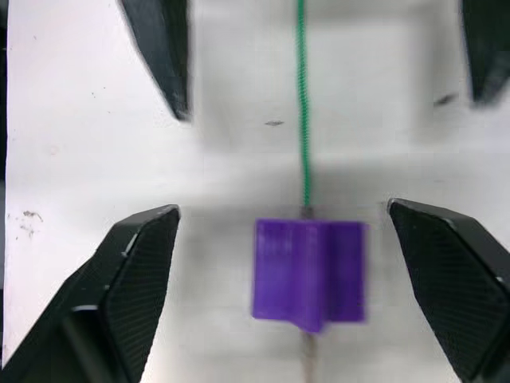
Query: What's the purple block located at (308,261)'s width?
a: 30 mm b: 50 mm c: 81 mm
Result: a
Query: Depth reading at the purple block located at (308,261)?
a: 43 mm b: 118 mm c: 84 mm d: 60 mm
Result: c
